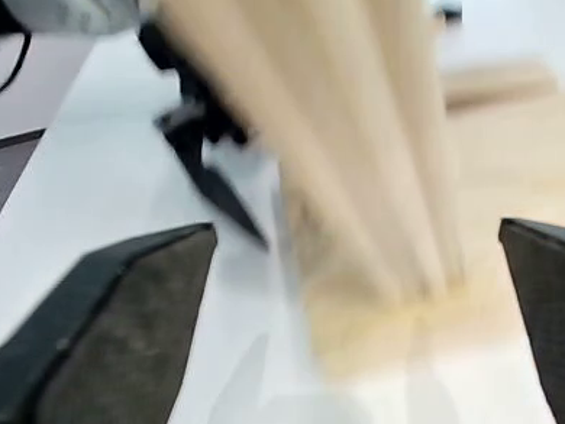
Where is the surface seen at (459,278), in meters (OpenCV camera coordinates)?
(0.079, 0.030, 0.188)

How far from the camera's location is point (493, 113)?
0.26 meters

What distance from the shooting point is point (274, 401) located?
183mm

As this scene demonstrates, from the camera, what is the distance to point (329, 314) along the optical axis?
0.20 meters

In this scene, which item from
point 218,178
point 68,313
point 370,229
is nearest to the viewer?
point 68,313

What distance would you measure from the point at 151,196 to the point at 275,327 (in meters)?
0.14

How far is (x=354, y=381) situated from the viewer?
0.584 feet

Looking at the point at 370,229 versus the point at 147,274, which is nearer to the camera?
the point at 147,274

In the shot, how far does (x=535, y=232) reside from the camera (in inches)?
3.11

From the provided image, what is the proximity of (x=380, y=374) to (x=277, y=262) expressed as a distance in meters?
0.08

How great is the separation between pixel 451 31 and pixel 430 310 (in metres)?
0.27

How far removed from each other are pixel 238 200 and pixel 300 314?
0.234 ft

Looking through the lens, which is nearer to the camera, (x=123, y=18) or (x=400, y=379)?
(x=400, y=379)

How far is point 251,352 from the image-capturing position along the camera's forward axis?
0.20 metres

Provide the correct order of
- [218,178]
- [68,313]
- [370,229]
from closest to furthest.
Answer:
1. [68,313]
2. [370,229]
3. [218,178]

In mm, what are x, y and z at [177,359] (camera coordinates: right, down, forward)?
(-19, 27, 84)

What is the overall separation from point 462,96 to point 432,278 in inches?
6.01

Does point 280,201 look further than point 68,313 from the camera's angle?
Yes

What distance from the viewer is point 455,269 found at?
183 mm

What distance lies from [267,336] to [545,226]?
14.8 centimetres

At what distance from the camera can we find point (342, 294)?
0.669 ft

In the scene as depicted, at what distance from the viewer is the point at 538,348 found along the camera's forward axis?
0.258 feet

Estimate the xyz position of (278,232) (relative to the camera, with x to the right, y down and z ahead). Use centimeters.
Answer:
(-0.2, 1.2, 25.3)
